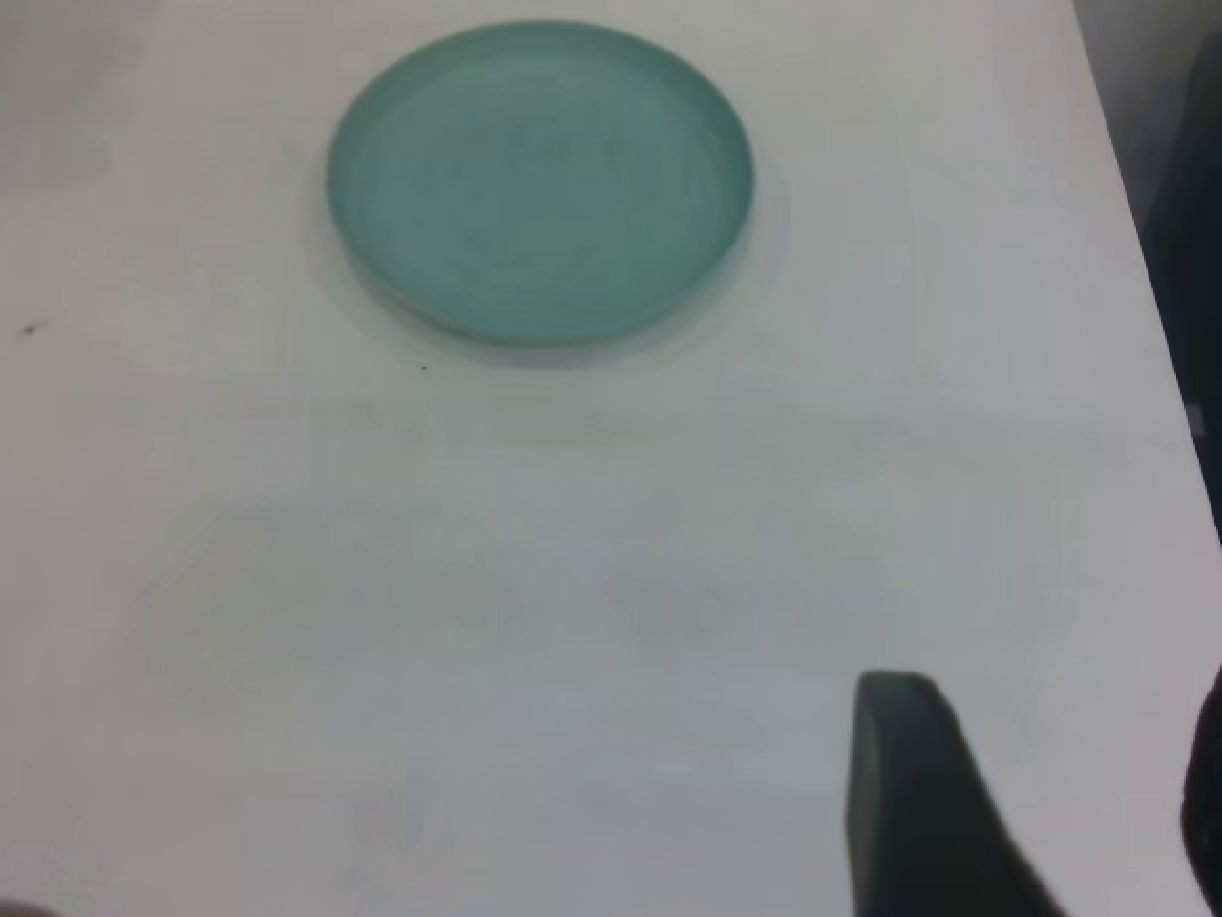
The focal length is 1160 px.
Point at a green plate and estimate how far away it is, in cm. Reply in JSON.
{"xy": [541, 180], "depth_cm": 57.8}
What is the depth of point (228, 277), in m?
0.549
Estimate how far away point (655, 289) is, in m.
0.544
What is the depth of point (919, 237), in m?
0.570
